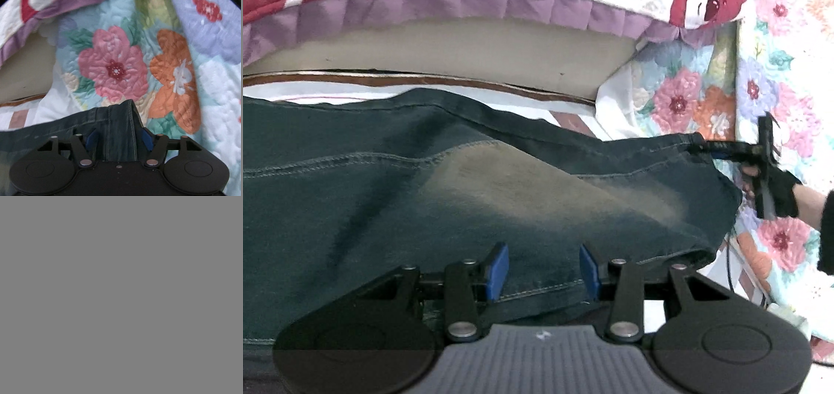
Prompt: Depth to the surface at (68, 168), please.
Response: Around 5 centimeters.

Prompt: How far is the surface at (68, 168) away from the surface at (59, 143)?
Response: Around 4 centimeters.

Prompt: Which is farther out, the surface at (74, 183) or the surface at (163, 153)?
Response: The surface at (163, 153).

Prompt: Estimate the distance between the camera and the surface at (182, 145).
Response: Around 7 centimeters.

